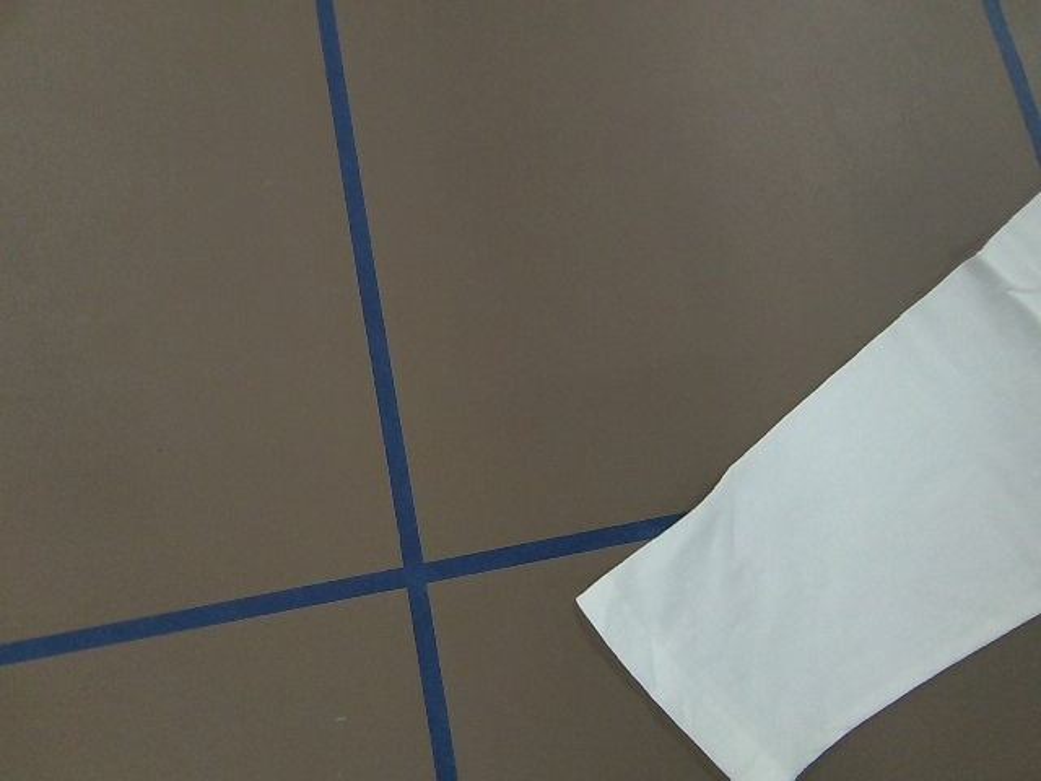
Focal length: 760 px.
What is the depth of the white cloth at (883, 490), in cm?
38.2
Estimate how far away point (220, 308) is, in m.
0.398
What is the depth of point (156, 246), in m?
0.402
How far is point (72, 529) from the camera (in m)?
0.373
